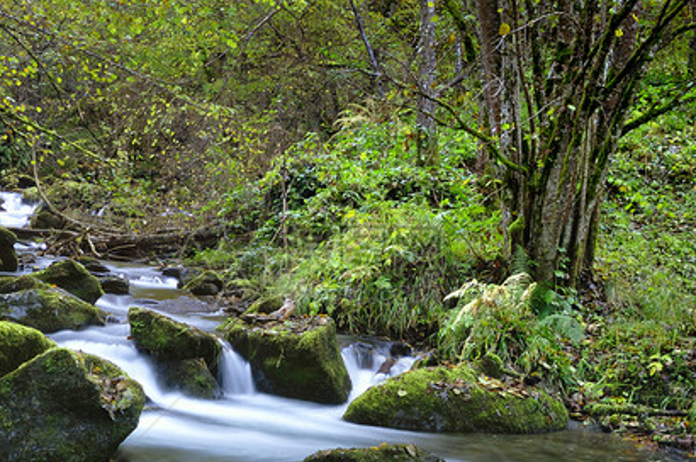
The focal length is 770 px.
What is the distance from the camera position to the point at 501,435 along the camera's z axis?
705 cm

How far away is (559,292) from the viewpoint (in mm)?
8628

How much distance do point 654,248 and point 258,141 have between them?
761cm

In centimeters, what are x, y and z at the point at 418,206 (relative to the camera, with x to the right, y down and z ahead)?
(94, -32, 1046)

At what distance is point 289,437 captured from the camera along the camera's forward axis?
6.80 metres

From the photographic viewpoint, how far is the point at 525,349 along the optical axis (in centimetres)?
817

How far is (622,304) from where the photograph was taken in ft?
28.4

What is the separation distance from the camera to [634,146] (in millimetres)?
13832

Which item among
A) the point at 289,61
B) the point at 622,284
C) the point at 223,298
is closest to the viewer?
the point at 622,284

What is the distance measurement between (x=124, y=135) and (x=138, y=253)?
4.93 m

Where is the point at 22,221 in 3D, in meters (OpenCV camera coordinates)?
(-8.01, -0.22, 18.64)

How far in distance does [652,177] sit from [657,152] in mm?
1001

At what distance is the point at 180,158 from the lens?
58.9 feet

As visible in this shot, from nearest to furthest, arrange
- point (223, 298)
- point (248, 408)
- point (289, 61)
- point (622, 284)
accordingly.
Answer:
point (248, 408) < point (622, 284) < point (223, 298) < point (289, 61)

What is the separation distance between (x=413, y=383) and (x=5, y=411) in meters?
3.83

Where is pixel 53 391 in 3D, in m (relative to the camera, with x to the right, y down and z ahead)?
(-1.98, 1.08, 5.04)

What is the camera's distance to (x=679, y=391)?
7457 millimetres

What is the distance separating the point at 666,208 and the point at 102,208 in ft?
38.1

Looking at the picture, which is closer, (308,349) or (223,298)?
(308,349)

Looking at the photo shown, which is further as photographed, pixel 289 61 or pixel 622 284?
pixel 289 61

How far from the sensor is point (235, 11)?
48.4 feet

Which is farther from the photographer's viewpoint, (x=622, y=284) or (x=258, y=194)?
(x=258, y=194)

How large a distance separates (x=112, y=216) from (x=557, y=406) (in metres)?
12.0
